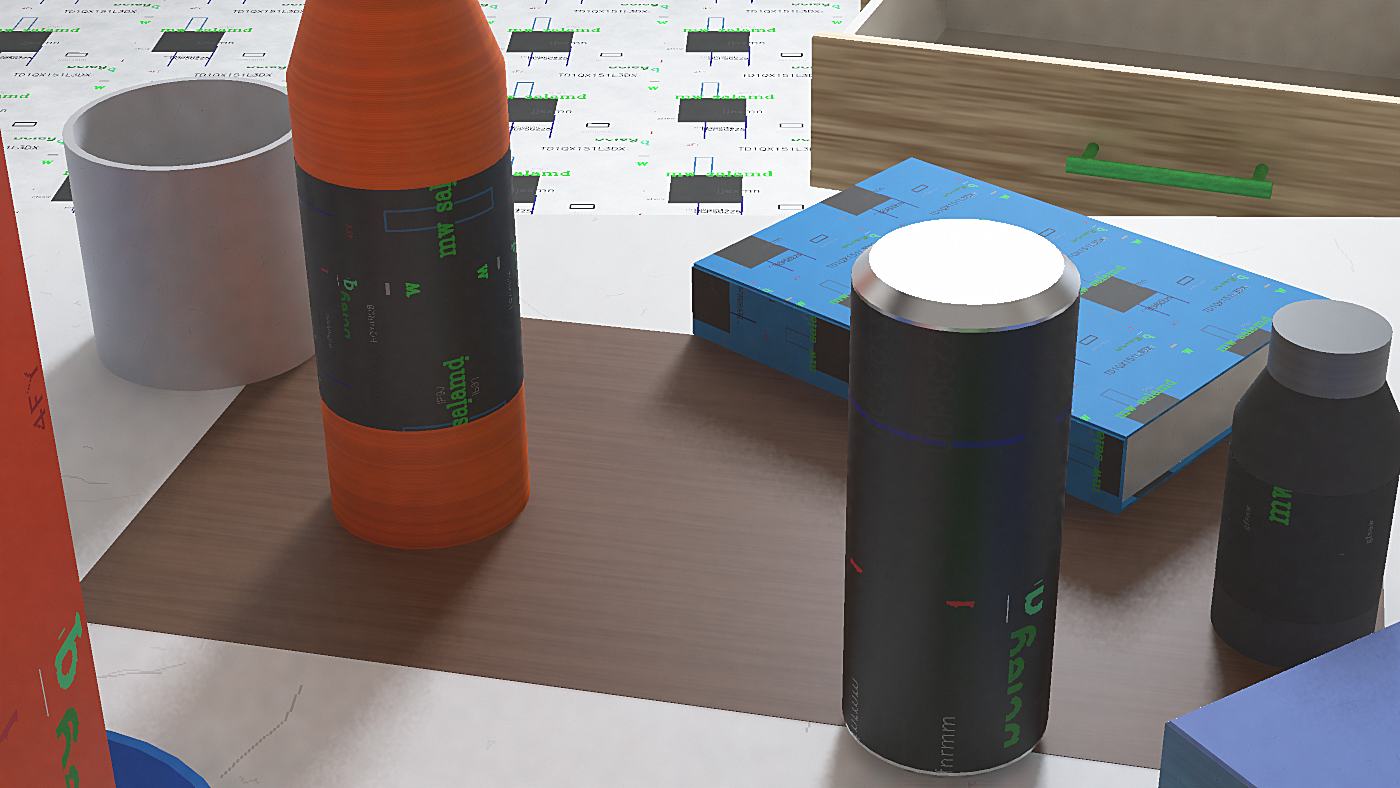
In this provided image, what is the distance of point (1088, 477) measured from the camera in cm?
68.8

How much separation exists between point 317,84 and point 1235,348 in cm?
29.7

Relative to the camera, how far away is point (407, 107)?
60.7cm

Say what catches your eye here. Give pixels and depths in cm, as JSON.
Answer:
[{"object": "can", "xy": [955, 492], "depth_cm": 53.4}, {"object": "mug", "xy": [191, 232], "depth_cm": 73.2}]

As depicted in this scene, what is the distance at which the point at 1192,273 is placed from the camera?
0.765 m

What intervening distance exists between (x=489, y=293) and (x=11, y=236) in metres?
0.333

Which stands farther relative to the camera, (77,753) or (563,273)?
(563,273)

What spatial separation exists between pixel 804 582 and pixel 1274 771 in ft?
0.632

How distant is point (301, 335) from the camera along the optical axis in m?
0.771

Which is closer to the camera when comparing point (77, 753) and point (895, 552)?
point (77, 753)

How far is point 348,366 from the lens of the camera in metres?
0.650

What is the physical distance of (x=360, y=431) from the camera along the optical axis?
2.165ft

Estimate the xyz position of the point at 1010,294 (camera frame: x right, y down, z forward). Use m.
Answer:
(0.070, -0.022, 0.518)

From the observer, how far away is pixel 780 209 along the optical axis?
277.5cm

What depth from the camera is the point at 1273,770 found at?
1.609 ft

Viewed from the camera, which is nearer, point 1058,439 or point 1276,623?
point 1058,439

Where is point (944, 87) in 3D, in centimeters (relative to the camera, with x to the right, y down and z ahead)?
(15.7, -19.7, 148.2)

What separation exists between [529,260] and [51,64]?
256.3 cm
